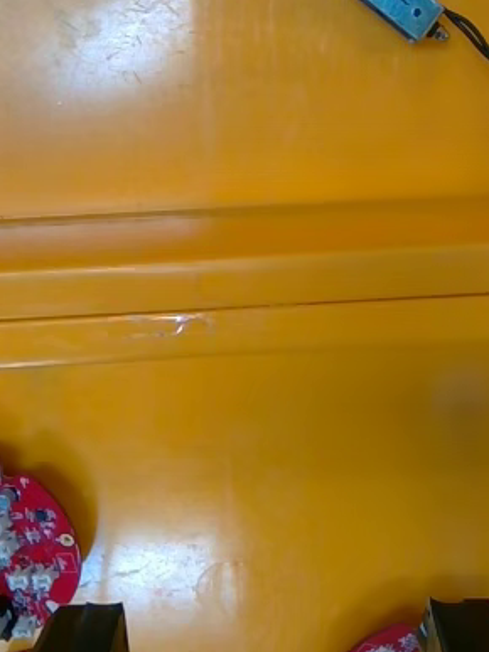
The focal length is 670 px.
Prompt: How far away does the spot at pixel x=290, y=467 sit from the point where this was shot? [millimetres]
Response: The spot at pixel x=290, y=467 sits about 284mm away.

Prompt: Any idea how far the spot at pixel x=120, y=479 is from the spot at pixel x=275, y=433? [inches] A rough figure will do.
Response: It's about 3in.

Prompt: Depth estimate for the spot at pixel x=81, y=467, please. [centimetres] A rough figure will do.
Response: The depth is 29cm.

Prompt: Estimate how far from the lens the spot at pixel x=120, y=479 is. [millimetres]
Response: Around 287mm.

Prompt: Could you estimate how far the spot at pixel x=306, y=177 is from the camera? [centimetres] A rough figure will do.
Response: Roughly 25cm from the viewpoint.

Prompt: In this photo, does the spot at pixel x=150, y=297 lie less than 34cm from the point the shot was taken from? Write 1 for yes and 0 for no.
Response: 1

